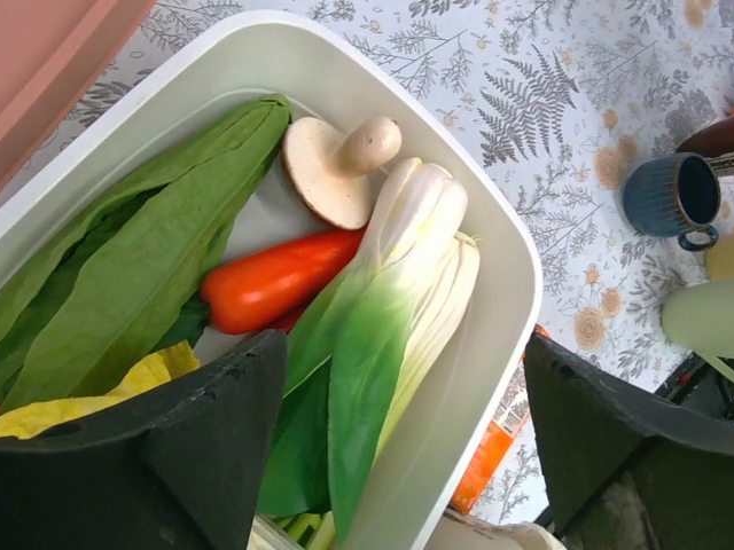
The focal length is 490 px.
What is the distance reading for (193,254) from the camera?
0.291 metres

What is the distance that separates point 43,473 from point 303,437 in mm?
226

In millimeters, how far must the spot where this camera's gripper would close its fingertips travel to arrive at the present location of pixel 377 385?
142

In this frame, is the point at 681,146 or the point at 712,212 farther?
the point at 681,146

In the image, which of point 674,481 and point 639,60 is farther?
point 639,60

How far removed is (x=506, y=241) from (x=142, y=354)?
0.807ft

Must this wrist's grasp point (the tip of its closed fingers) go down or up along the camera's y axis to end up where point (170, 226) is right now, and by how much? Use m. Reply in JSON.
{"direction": "up", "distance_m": 0.046}

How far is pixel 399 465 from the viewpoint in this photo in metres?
0.340

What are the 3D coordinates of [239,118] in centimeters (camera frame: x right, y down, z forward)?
(-7.8, -9.6, 31.1)

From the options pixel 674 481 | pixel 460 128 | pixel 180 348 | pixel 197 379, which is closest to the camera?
pixel 674 481

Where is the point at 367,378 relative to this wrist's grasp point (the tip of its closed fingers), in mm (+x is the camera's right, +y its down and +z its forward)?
(-10, 38, 129)

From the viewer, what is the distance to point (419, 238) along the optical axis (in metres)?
0.315

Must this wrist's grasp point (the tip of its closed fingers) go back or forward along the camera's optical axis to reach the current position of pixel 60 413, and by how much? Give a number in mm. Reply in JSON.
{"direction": "forward", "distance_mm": 65}

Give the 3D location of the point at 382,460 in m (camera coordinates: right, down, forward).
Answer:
(0.012, 0.134, 0.354)

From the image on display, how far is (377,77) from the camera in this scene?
1.008 feet

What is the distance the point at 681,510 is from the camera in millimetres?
59

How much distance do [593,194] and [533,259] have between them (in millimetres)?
194

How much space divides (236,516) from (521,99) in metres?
0.448

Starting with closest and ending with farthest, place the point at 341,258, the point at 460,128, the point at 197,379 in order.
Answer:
the point at 197,379, the point at 341,258, the point at 460,128

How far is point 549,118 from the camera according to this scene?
1.546 ft

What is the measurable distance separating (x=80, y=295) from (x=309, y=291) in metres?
0.126

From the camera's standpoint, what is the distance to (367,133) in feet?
1.006

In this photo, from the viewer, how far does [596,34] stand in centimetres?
51.0

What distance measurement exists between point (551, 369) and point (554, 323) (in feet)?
1.188

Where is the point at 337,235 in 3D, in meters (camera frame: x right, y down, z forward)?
(-0.019, -0.027, 0.338)

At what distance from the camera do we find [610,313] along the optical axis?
0.484 m

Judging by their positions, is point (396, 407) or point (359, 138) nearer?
point (359, 138)
